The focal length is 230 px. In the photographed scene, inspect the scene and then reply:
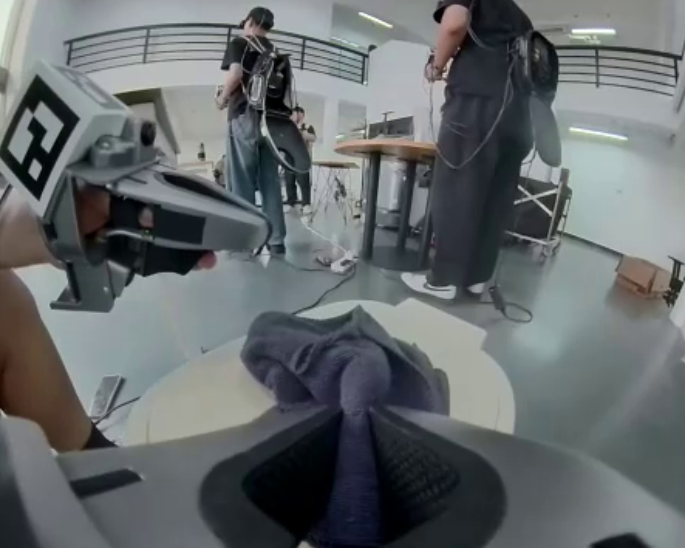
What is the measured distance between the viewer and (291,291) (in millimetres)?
1153

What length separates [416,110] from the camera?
333.0 centimetres

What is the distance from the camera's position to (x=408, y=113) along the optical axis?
359.9 centimetres

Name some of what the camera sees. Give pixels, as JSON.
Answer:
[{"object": "cloth", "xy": [339, 363]}, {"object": "round table", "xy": [190, 393]}]

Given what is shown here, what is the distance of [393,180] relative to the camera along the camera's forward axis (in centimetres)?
242.2

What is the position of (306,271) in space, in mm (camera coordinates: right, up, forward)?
(-216, 15, 1404)

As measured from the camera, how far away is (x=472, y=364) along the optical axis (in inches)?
7.06

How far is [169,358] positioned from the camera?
664mm

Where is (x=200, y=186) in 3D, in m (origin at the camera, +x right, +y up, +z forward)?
(-0.114, 0.071, 0.167)

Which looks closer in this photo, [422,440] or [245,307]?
[422,440]

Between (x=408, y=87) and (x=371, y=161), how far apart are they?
351.4 centimetres

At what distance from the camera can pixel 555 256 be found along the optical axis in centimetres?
218.6

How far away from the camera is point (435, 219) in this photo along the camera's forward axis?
104.5cm

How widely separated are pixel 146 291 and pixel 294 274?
86.7cm

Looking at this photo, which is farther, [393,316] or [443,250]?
[443,250]

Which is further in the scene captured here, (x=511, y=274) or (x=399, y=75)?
(x=399, y=75)

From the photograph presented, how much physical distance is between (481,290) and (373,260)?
29.26 inches

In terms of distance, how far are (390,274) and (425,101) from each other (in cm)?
357.8
